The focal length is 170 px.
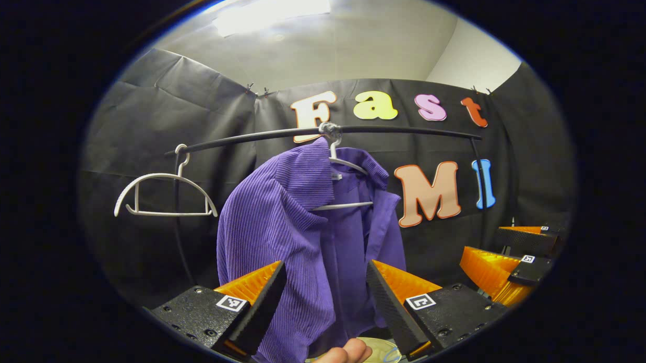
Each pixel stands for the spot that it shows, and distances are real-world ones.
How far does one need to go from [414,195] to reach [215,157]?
2.791 ft

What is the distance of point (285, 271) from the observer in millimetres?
132

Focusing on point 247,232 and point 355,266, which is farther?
point 355,266

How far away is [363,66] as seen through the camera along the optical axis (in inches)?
65.51

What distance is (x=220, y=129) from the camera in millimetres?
647

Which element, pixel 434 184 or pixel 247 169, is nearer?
pixel 434 184

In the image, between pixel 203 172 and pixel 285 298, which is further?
pixel 203 172

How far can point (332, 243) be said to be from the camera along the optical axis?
0.266m

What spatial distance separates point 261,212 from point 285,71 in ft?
7.901

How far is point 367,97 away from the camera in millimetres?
784

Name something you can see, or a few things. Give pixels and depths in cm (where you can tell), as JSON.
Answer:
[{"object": "white hanger", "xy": [343, 188]}, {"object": "purple corduroy shirt", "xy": [306, 230], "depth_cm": 19.9}, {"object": "black rail", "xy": [400, 130], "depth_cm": 32.3}]

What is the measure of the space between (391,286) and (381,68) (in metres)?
2.519

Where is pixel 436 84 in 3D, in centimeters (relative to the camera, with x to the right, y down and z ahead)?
(74.5, -74.4, 72.3)

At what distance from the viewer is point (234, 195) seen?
0.165 m

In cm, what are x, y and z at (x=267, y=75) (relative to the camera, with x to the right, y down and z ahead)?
(-78.7, -169.9, 179.5)

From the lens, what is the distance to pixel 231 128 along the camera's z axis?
711mm

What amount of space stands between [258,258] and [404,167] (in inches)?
25.39

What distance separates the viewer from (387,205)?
0.265m
